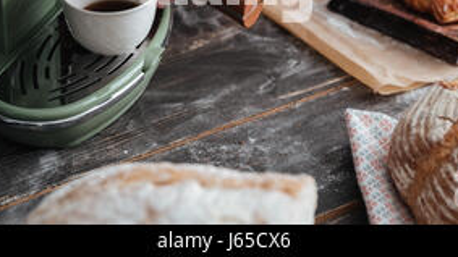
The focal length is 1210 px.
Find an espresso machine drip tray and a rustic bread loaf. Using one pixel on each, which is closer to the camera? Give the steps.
Espresso machine drip tray: pixel (63, 88), depth ≈ 106.1 cm
Rustic bread loaf: pixel (180, 196), depth ≈ 89.6 cm
Comparison: 89.6 < 106.1
Closer: rustic bread loaf
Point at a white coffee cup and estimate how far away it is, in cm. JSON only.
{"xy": [109, 21], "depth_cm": 106.1}
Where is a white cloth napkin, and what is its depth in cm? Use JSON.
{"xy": [376, 167], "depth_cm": 104.0}
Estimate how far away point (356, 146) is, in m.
1.06
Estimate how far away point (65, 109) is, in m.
1.03
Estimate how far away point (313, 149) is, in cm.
108.5
